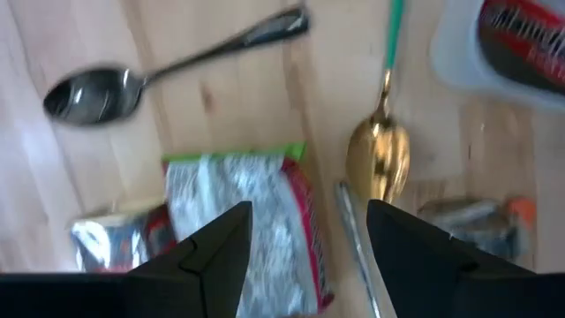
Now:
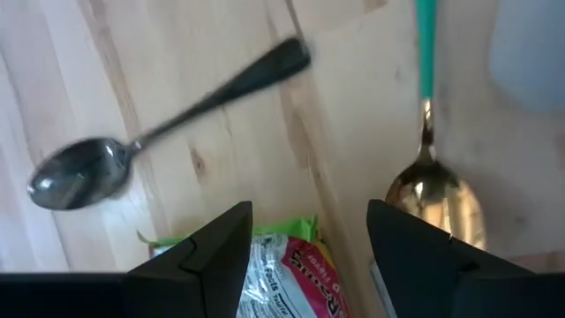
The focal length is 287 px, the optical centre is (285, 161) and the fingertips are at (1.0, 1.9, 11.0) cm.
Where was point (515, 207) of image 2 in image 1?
[430, 148]
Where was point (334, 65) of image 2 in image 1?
[326, 35]
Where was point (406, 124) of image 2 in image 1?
[371, 86]
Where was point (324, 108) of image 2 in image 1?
[315, 67]
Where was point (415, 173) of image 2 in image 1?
[373, 121]
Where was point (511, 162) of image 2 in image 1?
[432, 119]
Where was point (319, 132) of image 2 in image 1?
[309, 84]
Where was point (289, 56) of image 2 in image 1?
[292, 22]
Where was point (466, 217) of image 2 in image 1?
[400, 152]
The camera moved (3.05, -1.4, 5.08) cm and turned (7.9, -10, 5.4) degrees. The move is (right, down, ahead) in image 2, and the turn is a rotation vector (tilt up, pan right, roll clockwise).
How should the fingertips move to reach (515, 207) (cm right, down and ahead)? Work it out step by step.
Match in image 1: (430, 148)
Lens distortion: small
Without the rotation = (430, 148) rotated by (-7.9, 10, -5.4) degrees = (499, 171)
Shift in y = 171 - 207 = -36 px
Pixels from centre = 171 - 161 = 10 px
Depth = (focal length · move down - pixels from centre · move ahead) / shift = (287 · (-1.4) - 10 · 5.08) / (-36) = (-401.8 - 50.8) / (-36) = -452.6 / (-36) = 12.6 cm
Right of the camera ≈ 10.3 cm
Down from the camera ≈ 2.0 cm
From the fingertips = (right, down, depth) - fingertips = (10.3, 2.0, 12.6) - (1.0, 1.9, 11.0) = (9.3, 0.1, 1.6) cm
Is that point where the fingertips would close? no
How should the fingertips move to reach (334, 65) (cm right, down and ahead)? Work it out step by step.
Match in image 1: (326, 35)
Lens distortion: small
Without the rotation = (326, 35) rotated by (-7.9, 10, -5.4) degrees = (365, 71)
Shift in x = 365 - 334 = 31 px
Pixels from centre = 365 - 285 = 80 px
Depth = (focal length · move right - pixels from centre · move ahead) / shift = (287 · 3.05 - 80 · 5.08) / 31 = (875.35 - 406.4) / 31 = 468.95 / 31 = 15.1 cm
Right of the camera = (x - centre x) · depth / focal length = (334 - 285) · 15.1 / 287 = 2.6 cm
Down from the camera = (y - centre y) · depth / focal length = (65 - 161) · 15.1 / 287 = -5.1 cm
From the fingertips = (right, down, depth) - fingertips = (2.6, -5.1, 15.1) - (1.0, 1.9, 11.0) = (1.6, -7.0, 4.1) cm
Is that point where the fingertips would close? no
